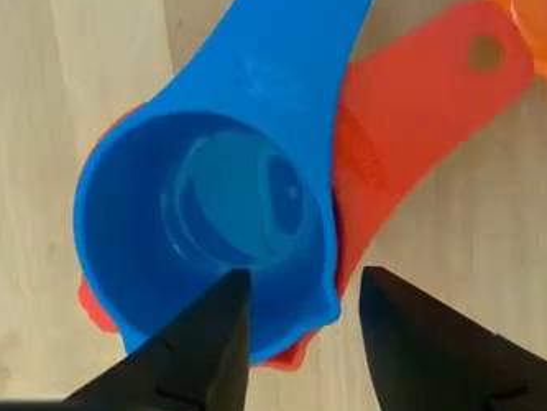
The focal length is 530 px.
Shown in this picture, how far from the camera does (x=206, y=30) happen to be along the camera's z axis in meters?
0.19

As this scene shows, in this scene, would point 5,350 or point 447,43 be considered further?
point 5,350

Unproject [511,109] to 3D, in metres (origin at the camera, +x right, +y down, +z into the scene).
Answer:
(0.079, -0.032, 0.178)

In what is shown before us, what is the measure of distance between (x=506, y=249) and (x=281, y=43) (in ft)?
0.37

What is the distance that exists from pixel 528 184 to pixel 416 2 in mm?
72

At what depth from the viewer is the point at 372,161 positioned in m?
0.13

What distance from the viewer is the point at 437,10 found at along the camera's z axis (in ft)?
0.57

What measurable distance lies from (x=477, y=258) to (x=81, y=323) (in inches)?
6.61

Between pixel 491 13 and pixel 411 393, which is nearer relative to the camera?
pixel 411 393

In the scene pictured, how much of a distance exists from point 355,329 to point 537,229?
0.07 meters

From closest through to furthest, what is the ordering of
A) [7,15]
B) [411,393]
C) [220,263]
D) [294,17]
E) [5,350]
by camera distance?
1. [411,393]
2. [294,17]
3. [220,263]
4. [7,15]
5. [5,350]

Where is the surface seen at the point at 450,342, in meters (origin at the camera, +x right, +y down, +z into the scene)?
(0.024, 0.019, 0.072)

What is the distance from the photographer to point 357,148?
0.439 ft

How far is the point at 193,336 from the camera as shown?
2.93 inches

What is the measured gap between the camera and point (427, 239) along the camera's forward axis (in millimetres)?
194

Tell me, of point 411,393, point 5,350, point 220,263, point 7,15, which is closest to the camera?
point 411,393

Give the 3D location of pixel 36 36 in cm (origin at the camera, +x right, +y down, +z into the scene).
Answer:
(-9.3, -6.6, 20.7)

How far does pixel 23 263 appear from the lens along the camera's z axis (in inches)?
9.23

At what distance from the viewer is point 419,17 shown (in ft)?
0.58

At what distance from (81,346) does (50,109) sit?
0.11 m

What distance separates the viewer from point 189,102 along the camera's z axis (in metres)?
0.13

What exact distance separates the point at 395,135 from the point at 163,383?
9.3cm

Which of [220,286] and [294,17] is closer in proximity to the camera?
[220,286]
